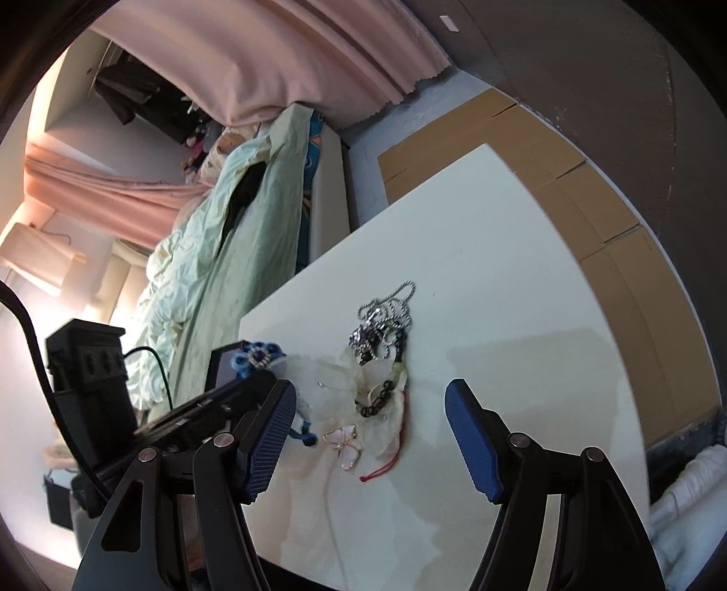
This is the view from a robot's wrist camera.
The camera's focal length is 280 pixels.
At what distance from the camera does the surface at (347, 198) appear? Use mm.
1261 mm
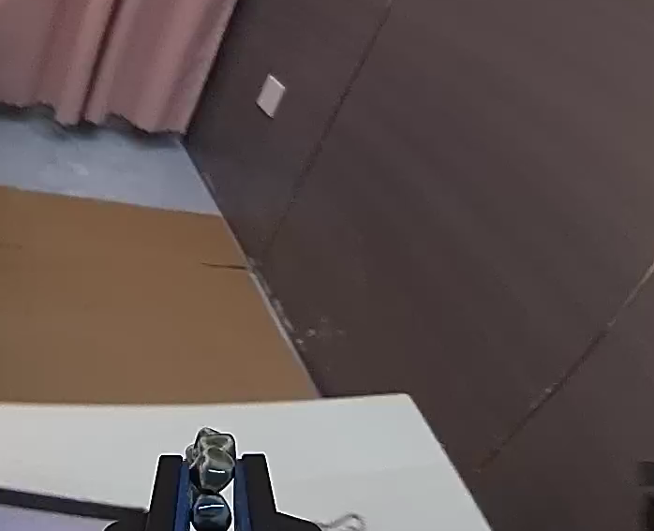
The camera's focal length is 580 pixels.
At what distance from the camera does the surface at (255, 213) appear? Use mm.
1474 mm
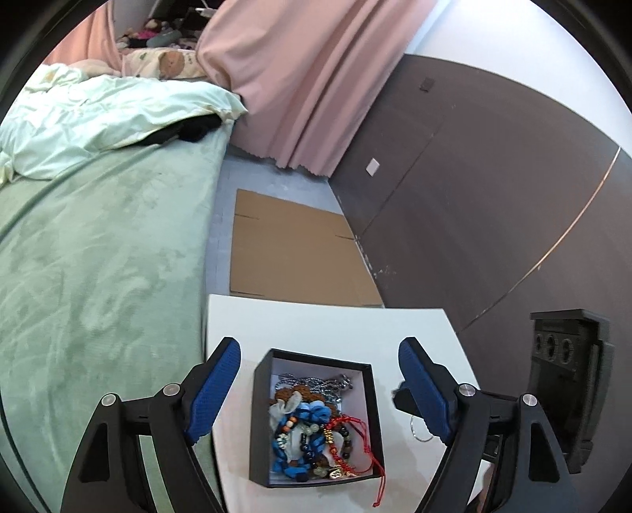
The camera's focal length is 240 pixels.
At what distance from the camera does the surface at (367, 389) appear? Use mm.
217 mm
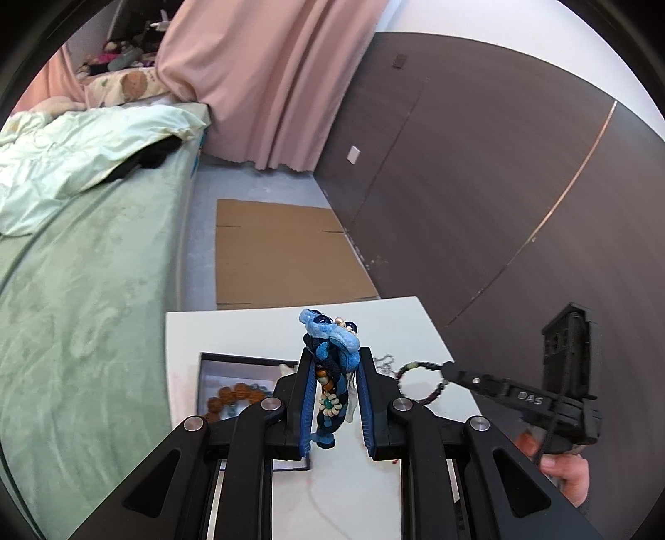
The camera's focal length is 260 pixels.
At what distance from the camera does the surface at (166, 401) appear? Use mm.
228 mm
